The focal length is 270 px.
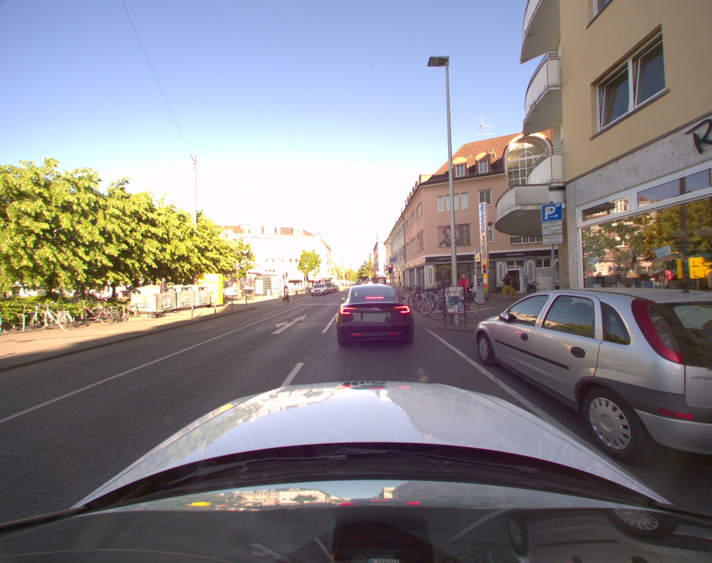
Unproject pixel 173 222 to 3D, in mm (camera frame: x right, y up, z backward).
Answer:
(-11464, 3448, -16295)

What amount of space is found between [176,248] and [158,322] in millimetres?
6065

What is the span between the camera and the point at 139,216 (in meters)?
14.2

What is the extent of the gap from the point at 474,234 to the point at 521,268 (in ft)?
16.9

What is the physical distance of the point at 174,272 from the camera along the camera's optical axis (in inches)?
674

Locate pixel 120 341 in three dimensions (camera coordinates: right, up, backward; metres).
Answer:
(-7.70, -1.93, -8.52)

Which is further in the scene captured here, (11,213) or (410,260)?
(410,260)

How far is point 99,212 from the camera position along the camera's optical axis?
12459 mm

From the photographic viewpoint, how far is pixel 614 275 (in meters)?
8.18

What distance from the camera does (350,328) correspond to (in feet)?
19.1

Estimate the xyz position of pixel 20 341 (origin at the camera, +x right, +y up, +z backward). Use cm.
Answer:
(-1068, -191, -836)

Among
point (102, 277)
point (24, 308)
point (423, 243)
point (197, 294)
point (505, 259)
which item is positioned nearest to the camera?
point (24, 308)

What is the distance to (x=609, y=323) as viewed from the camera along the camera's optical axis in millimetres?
2385

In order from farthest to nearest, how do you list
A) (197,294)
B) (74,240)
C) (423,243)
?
1. (423,243)
2. (197,294)
3. (74,240)

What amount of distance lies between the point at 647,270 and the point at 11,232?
19.9 metres

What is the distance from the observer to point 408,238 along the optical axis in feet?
122

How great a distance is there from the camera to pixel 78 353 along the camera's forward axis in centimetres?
714

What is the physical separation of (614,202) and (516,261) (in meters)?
17.4

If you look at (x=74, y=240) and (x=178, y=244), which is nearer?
(x=74, y=240)

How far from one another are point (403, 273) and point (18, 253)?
1512 inches

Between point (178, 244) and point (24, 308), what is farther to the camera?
point (178, 244)

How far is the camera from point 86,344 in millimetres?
7821

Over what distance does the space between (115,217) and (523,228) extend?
19.5 meters
